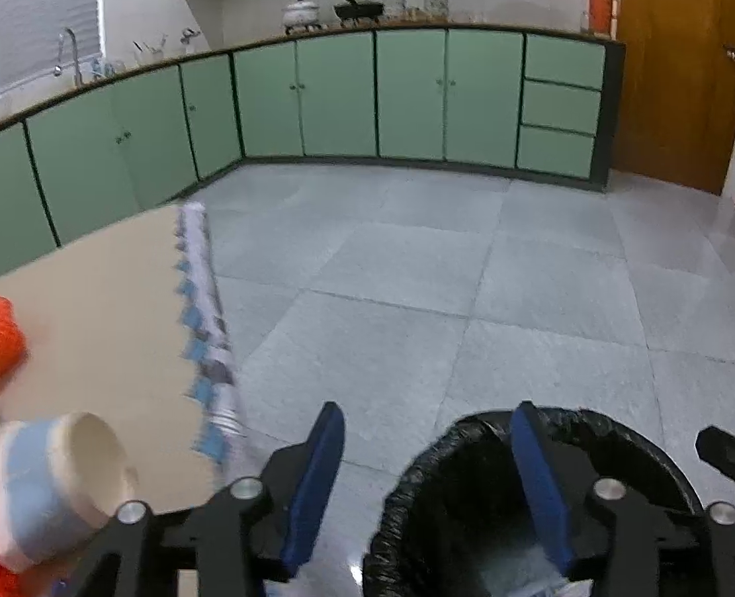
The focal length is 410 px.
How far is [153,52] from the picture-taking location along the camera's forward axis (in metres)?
1.963

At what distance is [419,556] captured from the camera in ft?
1.185

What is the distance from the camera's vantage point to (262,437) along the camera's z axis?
76.8 cm

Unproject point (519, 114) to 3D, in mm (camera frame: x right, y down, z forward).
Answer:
(681, -871, 1670)

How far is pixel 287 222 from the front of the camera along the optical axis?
1.594 m

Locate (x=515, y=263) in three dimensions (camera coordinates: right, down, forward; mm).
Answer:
(460, -112, 1216)

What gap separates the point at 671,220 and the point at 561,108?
73.8 centimetres

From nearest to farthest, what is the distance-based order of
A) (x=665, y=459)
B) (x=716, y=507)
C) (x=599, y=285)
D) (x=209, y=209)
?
1. (x=716, y=507)
2. (x=665, y=459)
3. (x=599, y=285)
4. (x=209, y=209)

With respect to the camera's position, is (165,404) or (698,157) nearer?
(165,404)

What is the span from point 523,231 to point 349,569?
123.9 cm

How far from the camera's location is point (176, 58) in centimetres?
169.1

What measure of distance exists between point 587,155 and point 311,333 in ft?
4.995

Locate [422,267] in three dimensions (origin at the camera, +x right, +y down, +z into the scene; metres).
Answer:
(0.166, -0.094, 1.232)

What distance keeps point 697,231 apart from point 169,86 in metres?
2.645

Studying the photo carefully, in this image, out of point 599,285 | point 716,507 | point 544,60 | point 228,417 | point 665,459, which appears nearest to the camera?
point 716,507

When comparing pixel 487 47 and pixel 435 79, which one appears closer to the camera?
pixel 487 47

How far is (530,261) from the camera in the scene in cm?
122.5

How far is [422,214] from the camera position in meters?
1.555

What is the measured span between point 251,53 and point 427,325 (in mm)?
1971

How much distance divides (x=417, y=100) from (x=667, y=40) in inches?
60.67

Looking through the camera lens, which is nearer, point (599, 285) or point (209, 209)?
point (599, 285)

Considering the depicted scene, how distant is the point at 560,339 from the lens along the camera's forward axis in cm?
91.6

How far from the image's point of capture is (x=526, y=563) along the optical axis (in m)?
0.435
